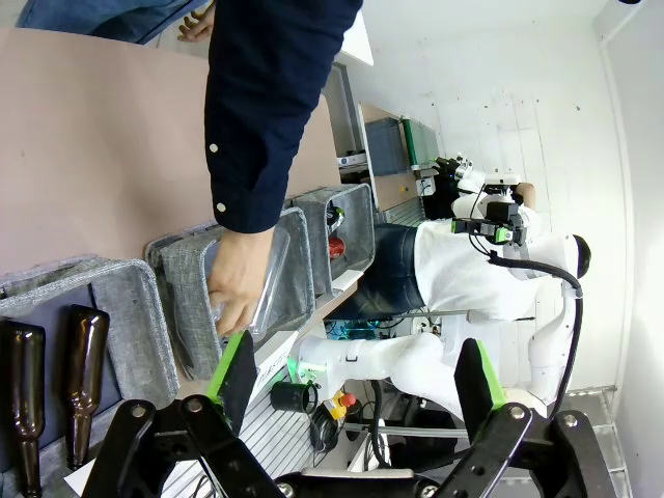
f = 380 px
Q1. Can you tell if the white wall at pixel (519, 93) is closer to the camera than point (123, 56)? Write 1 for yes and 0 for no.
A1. 0

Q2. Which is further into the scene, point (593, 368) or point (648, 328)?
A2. That's point (593, 368).

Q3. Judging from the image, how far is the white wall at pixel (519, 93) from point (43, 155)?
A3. Roughly 3.56m.

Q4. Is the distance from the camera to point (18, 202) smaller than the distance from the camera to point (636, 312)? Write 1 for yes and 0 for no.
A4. 1

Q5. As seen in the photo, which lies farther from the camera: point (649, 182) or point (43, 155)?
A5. Point (649, 182) is farther.

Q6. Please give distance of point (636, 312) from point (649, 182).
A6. It comes to 1.25m.

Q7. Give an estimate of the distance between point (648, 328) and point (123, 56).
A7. Straight line: 3.77m.

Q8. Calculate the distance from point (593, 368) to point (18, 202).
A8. Close to 4.41m.

